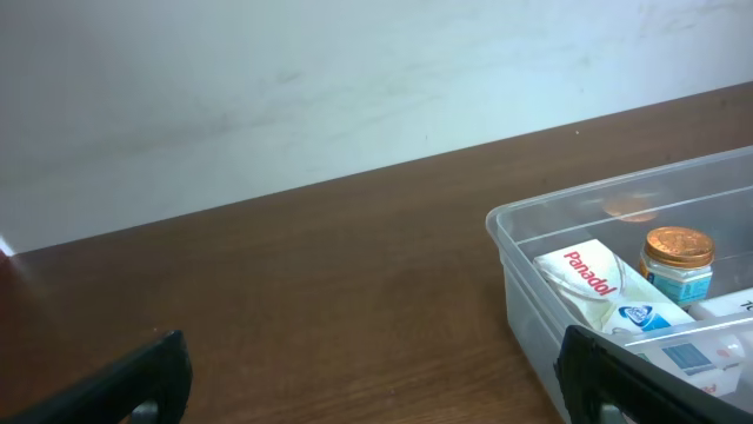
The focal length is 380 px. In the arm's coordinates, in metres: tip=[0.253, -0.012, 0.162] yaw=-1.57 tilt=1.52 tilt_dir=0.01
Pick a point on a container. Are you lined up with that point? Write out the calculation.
Container: at (691, 193)
Where the gripper would land if it went straight down: below the image
Gap right in the image ≈ 0.228 m
Gap up in the image ≈ 0.197 m
Image right, in the arm's axes = (cos(yaw), sin(yaw)) = (cos(-1.57), sin(-1.57)) = (0.001, -1.000)
Image up, in the arm's axes = (-sin(yaw), cos(yaw)) = (1.000, 0.001)
Move = gap right × image right + gap up × image up = 0.228 × (0.001, -1.000) + 0.197 × (1.000, 0.001) = (0.197, -0.228) m
New position = tip + move = (0.253, -0.012) + (0.197, -0.228) = (0.450, -0.240) m
Length of the move = √(0.197² + (-0.228)²) = 0.301 m
Lined up (within 0.02 m)? 0.301 ≥ 0.02, so no
